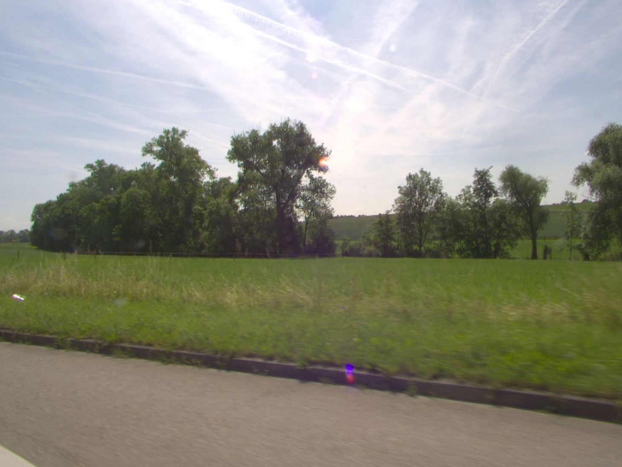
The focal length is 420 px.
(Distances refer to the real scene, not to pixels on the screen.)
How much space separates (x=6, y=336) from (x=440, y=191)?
77.7 metres

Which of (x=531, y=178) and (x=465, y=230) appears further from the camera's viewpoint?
(x=465, y=230)

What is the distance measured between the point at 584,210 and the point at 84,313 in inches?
2662

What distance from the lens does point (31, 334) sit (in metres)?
6.70

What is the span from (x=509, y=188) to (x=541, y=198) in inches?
320

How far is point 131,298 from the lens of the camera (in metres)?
8.61

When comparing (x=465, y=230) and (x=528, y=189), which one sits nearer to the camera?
(x=528, y=189)

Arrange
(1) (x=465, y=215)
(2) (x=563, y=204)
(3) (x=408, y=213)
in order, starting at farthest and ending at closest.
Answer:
(3) (x=408, y=213) > (1) (x=465, y=215) > (2) (x=563, y=204)

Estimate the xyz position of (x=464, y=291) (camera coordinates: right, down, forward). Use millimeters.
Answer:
(6608, 2389, 17644)

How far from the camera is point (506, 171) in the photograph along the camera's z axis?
6673 centimetres

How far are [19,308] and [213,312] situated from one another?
3.76 metres

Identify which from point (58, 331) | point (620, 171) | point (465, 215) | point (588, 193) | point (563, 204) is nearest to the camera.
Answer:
point (58, 331)

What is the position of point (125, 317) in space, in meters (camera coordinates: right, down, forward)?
(-2.94, 1.28, 6.80)

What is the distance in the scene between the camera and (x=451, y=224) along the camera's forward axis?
74.0 metres

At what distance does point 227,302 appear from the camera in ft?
26.3

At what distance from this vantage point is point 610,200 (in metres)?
57.2

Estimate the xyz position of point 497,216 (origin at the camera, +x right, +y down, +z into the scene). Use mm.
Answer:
(33242, -2922, 72901)

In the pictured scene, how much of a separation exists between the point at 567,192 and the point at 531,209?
228 inches

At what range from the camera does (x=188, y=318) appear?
6712mm

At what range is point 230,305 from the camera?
788 centimetres

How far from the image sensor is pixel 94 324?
6498 mm

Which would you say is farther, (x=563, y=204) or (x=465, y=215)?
(x=465, y=215)

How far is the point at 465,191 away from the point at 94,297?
233 feet
